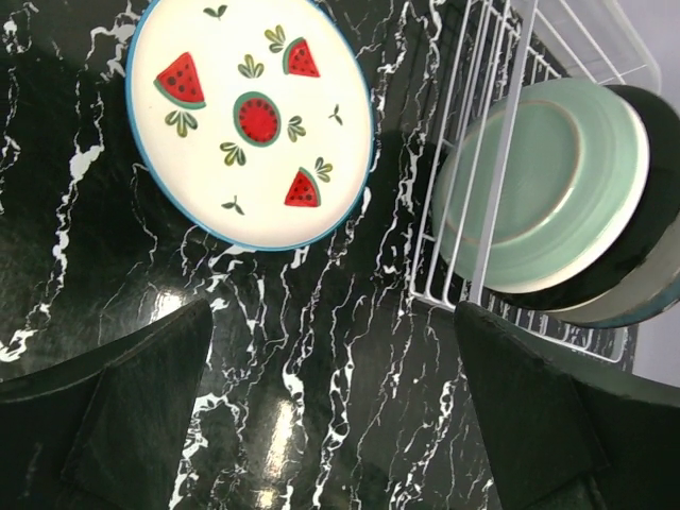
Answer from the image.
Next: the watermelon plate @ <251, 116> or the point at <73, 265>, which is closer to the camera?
The point at <73, 265>
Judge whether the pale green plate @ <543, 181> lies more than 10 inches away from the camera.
Yep
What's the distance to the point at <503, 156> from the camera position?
~13.9 inches
